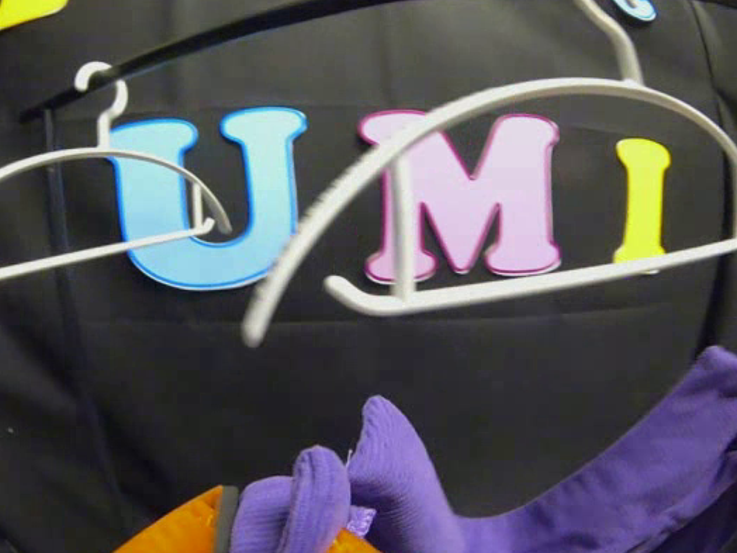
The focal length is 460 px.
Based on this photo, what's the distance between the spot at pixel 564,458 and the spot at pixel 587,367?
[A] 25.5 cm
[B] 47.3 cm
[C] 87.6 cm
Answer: [A] 25.5 cm
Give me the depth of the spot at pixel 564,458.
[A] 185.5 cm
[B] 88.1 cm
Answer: [B] 88.1 cm
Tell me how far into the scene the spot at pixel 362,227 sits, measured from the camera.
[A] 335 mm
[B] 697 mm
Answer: [B] 697 mm
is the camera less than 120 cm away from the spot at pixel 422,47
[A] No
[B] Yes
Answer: [B] Yes
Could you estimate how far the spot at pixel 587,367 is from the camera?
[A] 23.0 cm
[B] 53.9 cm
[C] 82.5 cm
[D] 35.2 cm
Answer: [C] 82.5 cm
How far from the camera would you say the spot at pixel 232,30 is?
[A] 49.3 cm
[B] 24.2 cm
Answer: [B] 24.2 cm
